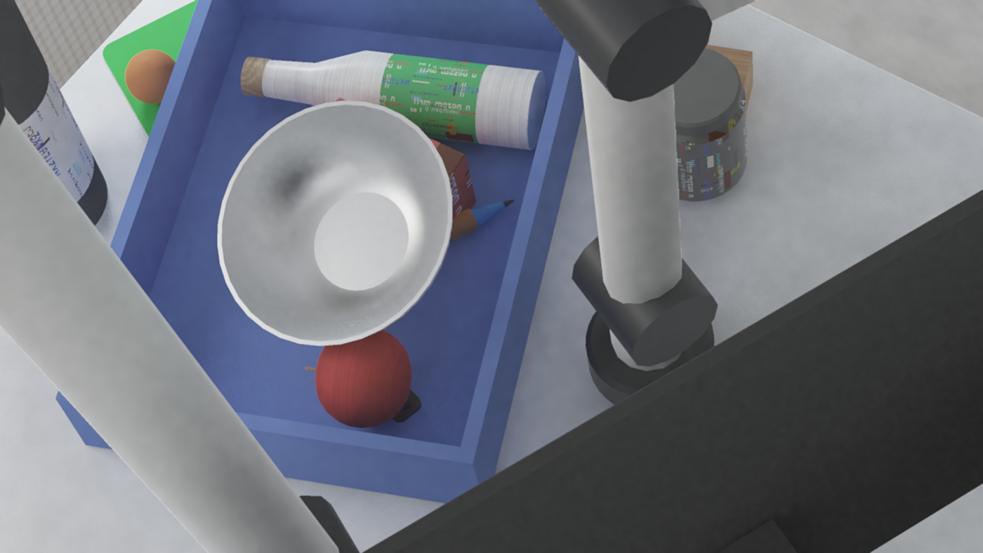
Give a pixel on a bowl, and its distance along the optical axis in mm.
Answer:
(335, 223), 1528 mm

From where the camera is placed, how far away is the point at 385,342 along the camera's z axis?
57.99 inches

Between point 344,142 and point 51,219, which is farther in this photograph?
point 344,142

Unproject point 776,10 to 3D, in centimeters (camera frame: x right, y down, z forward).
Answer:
(30.4, -28.4, 226.7)

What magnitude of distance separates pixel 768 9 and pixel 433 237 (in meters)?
0.894

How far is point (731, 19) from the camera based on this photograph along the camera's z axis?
166.5 centimetres

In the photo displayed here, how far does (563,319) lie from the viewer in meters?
1.547

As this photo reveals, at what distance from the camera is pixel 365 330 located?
1.462 m

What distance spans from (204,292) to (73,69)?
73.5 centimetres

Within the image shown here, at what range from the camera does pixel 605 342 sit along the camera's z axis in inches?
58.82

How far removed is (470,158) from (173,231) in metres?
0.234

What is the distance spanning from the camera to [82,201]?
1607 millimetres

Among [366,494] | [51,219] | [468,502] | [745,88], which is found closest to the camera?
[51,219]

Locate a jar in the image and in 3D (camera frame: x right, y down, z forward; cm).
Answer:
[710, 128], at (15.5, -10.5, 150.3)

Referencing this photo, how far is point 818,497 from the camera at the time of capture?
1.166m

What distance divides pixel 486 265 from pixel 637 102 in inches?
15.33

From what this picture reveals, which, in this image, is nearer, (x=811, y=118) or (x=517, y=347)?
(x=517, y=347)

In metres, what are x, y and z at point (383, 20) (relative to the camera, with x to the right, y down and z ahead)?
(-0.086, -0.203, 1.677)

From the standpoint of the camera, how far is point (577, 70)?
1590 mm
